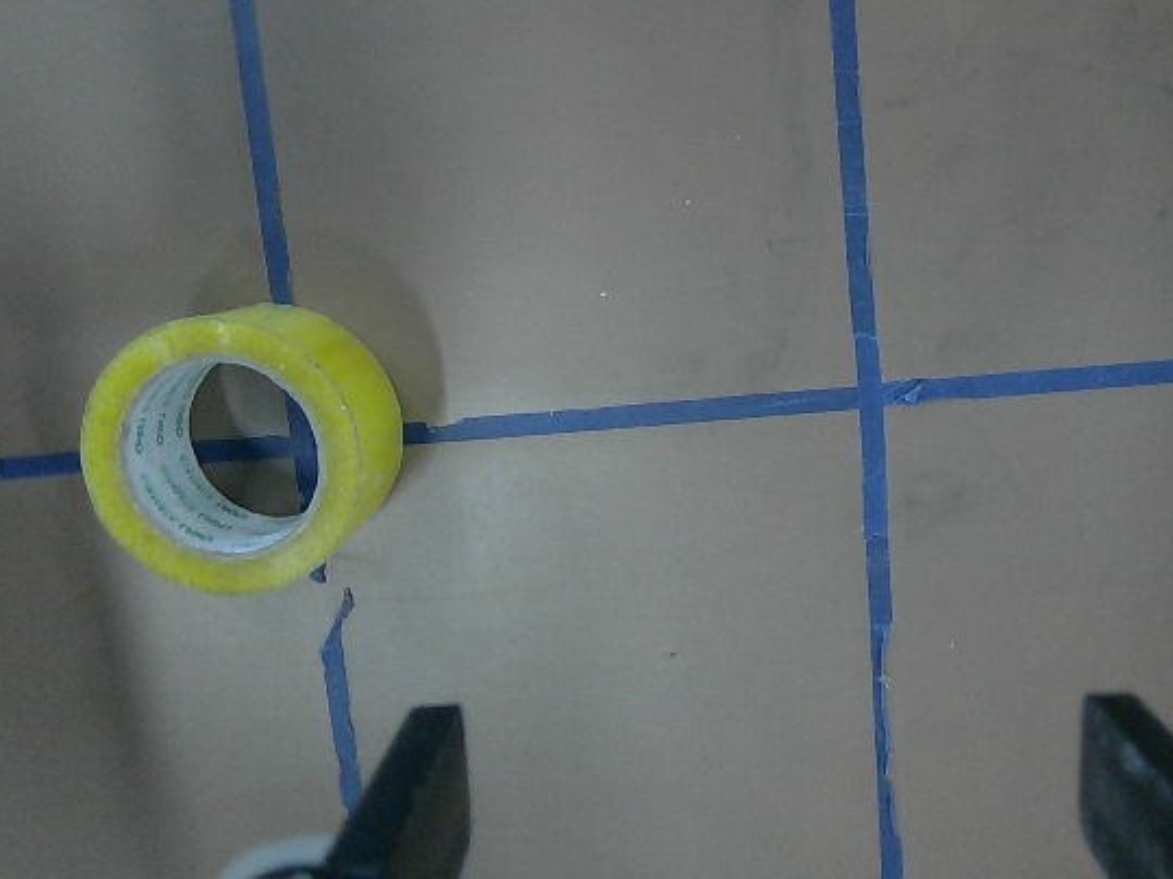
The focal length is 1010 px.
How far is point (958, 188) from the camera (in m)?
0.42
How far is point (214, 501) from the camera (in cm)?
44.1
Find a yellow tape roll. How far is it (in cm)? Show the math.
Position in the image: (157, 503)
Edge pixels: (128, 551), (347, 332)
Apparent size = √((347 − 128)² + (551 − 332)²) = 310 px
Real size ≈ 12.1 cm
Depth = focal length × real size ÷ apparent size = 1010 × 12.1 ÷ 310 = 39.4 cm
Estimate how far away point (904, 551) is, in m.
0.44
